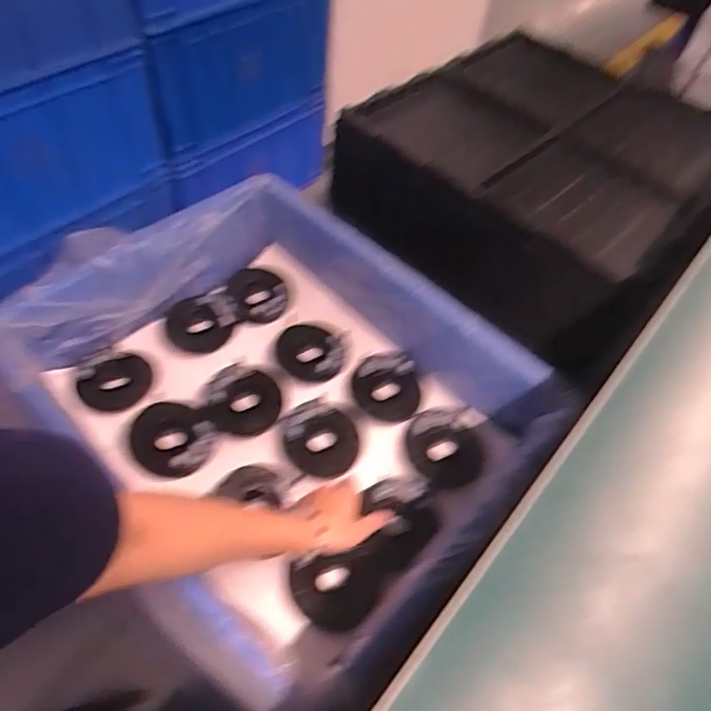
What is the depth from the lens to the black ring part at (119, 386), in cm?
67.8
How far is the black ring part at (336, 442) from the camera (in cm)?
64.9
